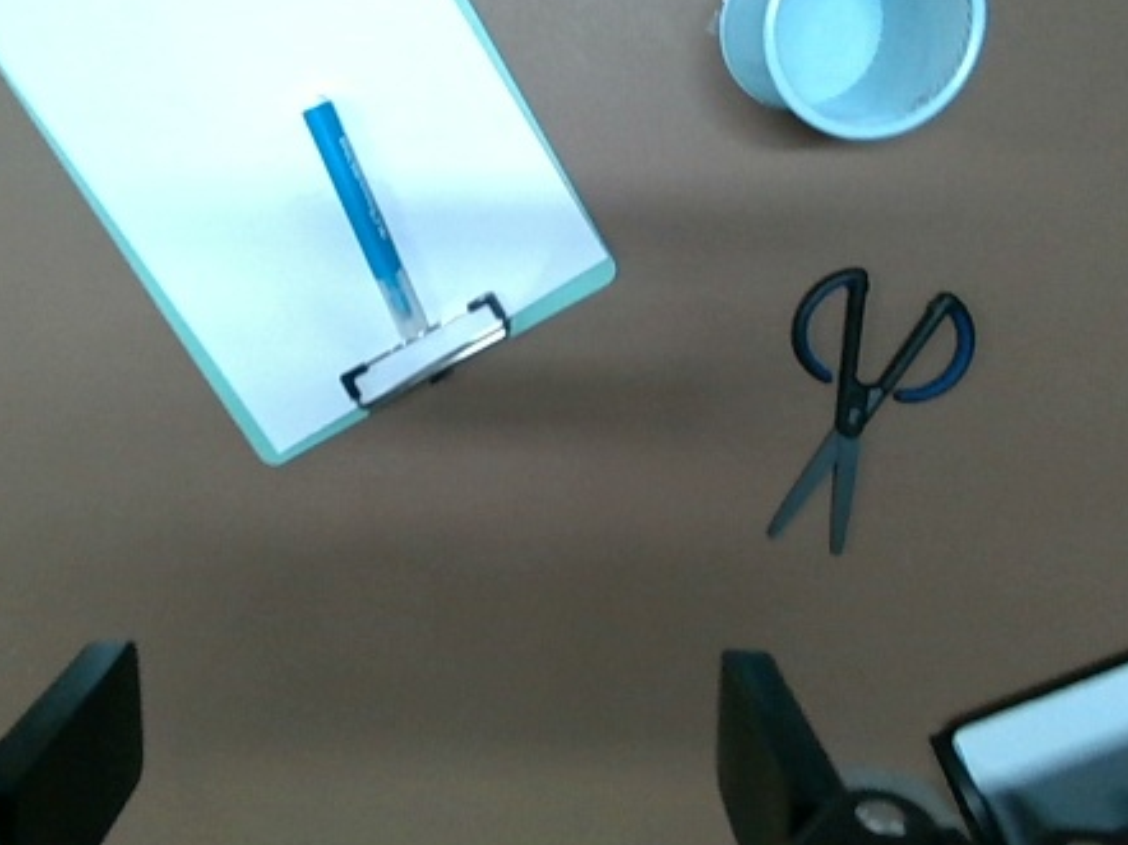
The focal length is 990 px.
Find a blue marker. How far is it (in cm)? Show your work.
Location: (330, 139)
Opposite edges: (316, 107), (417, 336)
Size in the image = √((417 - 316)² + (336 - 107)²) = 250 px
True size ≈ 12.8 cm
Distance = focal length · true size / size in the image = 990 · 12.8 / 250 = 50.7 cm
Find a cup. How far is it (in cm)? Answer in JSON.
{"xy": [851, 29], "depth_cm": 48.5}
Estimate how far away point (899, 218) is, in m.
0.513
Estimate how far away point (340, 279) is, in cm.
52.0
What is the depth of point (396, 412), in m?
0.541
